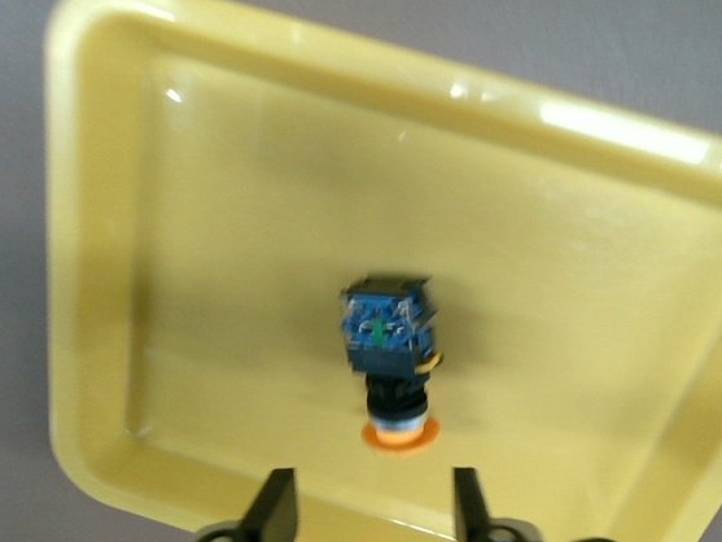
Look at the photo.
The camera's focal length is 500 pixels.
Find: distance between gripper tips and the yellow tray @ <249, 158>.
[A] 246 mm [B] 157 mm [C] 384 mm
[B] 157 mm

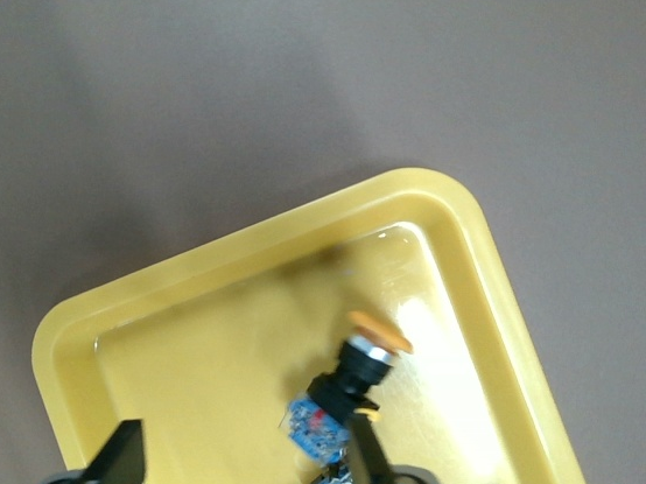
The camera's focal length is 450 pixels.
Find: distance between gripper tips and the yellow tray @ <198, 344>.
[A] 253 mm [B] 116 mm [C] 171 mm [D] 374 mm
[B] 116 mm

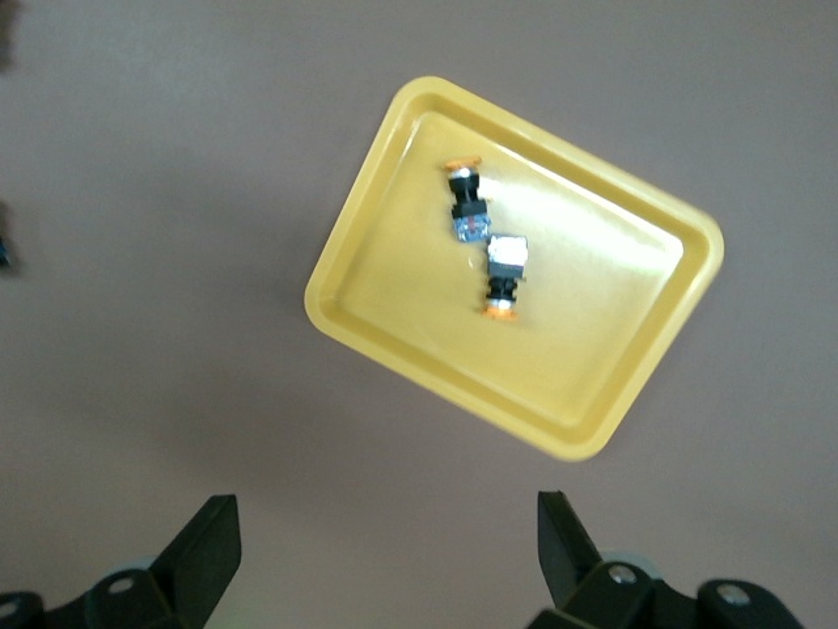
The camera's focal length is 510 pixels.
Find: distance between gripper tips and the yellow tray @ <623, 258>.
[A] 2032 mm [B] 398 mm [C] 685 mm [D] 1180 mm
[B] 398 mm

